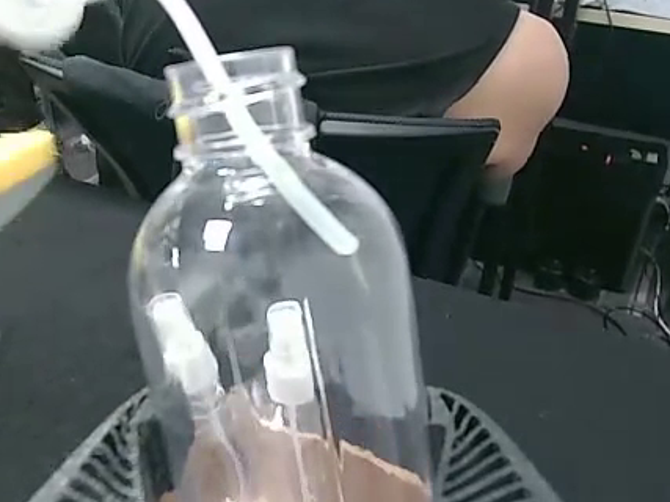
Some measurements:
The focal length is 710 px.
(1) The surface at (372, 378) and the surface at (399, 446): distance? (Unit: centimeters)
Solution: approximately 1.6 centimeters
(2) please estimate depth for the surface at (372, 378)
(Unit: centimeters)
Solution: approximately 13.4 centimeters
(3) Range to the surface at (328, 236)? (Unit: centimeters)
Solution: approximately 12.8 centimeters
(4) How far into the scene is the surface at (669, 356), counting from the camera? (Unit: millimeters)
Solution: approximately 473 millimeters
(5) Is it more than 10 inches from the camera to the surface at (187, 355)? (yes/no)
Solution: no
